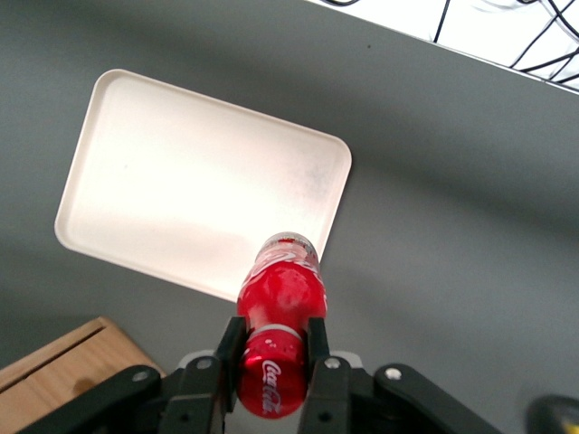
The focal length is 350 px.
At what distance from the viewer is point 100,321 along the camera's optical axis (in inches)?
19.73

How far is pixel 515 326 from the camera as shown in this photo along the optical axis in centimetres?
51.8

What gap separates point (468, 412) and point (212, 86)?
507 mm

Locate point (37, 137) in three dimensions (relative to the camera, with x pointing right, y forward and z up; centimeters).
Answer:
(-37.6, 50.7, 11.7)

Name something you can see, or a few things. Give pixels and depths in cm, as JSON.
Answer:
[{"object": "bottle", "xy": [278, 322], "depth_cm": 14.4}]

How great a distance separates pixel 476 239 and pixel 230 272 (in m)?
0.366

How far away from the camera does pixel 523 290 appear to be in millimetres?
515

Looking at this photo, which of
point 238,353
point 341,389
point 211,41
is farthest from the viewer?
point 211,41

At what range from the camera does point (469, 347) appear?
1.703 ft

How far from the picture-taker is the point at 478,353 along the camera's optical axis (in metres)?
0.520

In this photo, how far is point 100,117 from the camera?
1.658ft

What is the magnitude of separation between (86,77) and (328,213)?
40.5cm

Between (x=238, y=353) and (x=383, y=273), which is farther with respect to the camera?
(x=383, y=273)

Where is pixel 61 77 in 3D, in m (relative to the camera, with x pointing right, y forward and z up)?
(-0.339, 0.503, 0.204)

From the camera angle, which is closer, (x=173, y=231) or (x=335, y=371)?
(x=335, y=371)

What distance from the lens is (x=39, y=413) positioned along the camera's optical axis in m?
0.334

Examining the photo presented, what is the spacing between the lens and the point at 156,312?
0.518 metres
